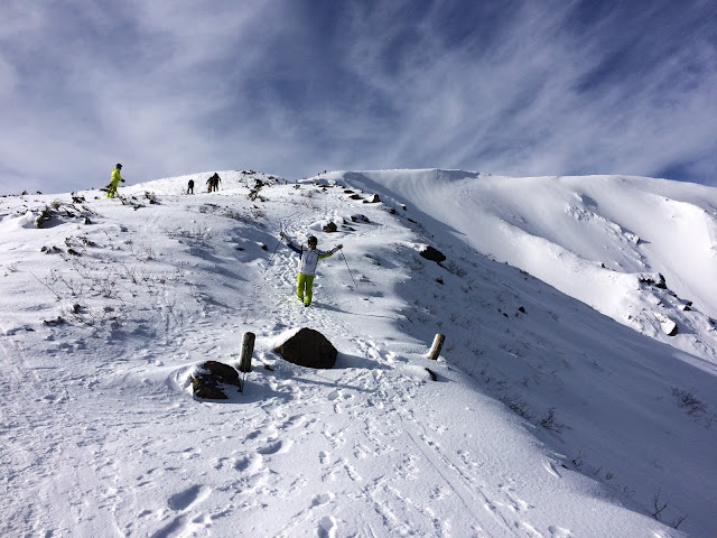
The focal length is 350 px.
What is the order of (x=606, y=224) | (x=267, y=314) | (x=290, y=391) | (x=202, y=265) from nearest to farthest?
(x=290, y=391) < (x=267, y=314) < (x=202, y=265) < (x=606, y=224)

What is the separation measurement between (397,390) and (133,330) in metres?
5.44

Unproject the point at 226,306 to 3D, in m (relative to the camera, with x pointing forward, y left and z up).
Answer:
(9.29, 3.54, -1.01)

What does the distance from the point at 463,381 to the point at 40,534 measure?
666cm

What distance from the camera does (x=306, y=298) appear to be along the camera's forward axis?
10.8 m

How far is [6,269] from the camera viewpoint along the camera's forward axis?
27.2 ft

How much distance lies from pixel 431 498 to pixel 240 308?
695cm

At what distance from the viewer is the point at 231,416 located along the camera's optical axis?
5078 mm

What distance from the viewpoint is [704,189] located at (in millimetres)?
63406

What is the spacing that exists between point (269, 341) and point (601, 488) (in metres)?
6.11

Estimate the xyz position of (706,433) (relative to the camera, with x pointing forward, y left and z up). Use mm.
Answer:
(11438, -11508, -5430)

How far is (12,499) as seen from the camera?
3.11 m

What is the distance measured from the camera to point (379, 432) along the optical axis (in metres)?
5.20

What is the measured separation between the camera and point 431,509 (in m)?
3.78

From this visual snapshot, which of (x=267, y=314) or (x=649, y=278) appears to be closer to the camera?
(x=267, y=314)

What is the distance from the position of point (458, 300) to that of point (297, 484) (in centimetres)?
1190

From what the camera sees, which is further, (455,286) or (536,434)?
(455,286)

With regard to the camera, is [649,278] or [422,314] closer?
[422,314]

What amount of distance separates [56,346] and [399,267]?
38.5 ft

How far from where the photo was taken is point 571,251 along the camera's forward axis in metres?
40.3

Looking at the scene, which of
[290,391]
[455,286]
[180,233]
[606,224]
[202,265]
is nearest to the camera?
[290,391]

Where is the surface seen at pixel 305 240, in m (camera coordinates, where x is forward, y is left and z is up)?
(17.14, 2.64, 1.42)

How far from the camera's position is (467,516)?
3.77 m
